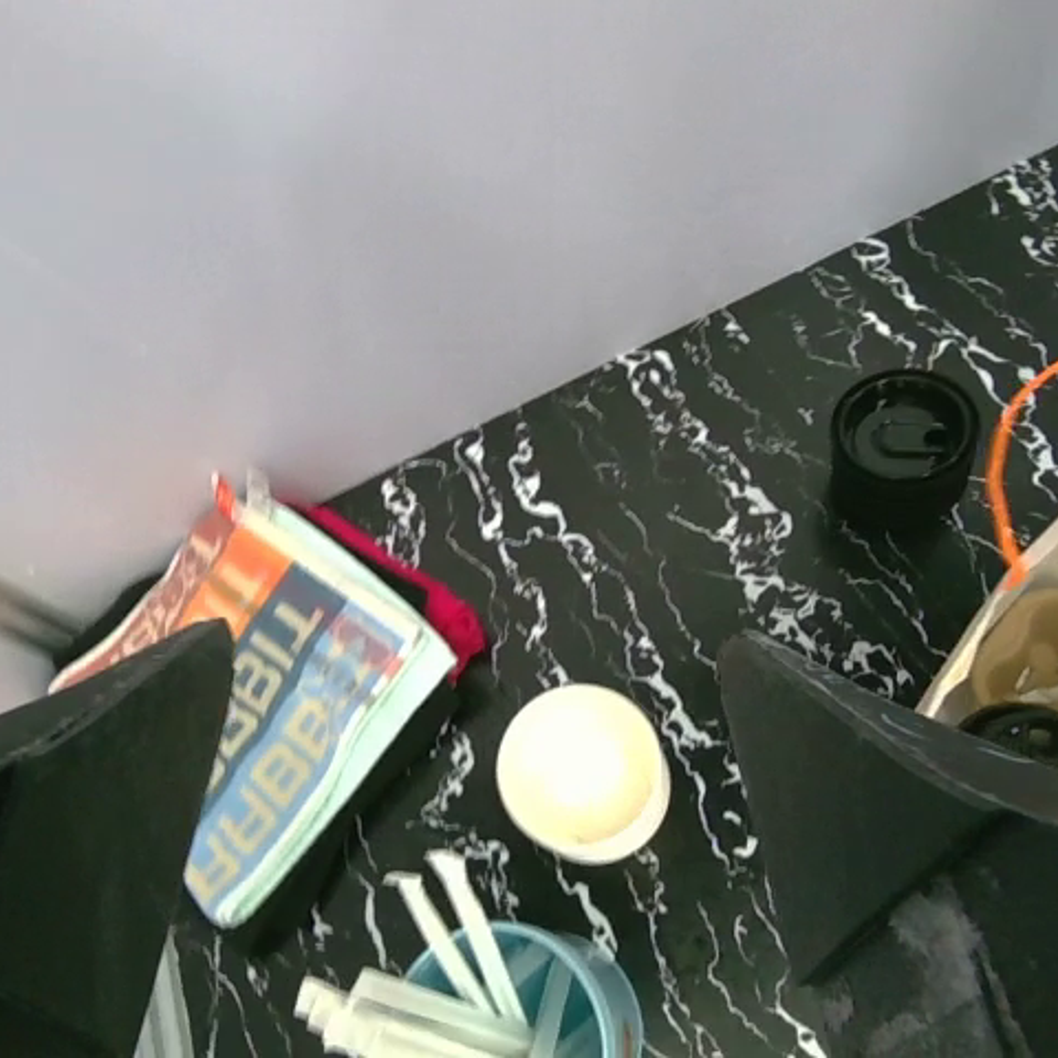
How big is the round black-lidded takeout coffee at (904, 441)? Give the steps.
Real size: about 10.8 cm
Edges: (904, 369), (904, 527)
Size in the image = 527 - 369 = 158 px
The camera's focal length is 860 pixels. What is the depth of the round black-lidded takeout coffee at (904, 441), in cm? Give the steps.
Depth = focal length * real size / size in the image = 860 * 10.8 / 158 = 58.8 cm
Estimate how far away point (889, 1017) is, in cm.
8.9
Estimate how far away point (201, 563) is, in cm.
69.0
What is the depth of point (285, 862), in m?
0.58
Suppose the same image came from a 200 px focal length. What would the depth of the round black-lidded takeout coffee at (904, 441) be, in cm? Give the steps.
Depth = focal length * real size / size in the image = 200 * 10.8 / 158 = 13.7 cm
